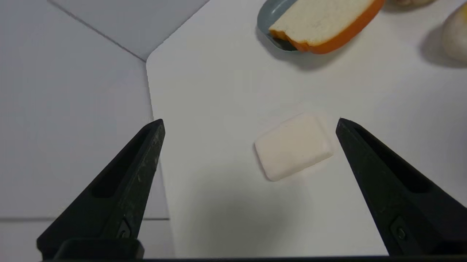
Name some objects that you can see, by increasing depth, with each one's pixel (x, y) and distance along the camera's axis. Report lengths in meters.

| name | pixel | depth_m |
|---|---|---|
| white rectangular block | [300, 142] | 0.278 |
| bread slice | [315, 26] | 0.287 |

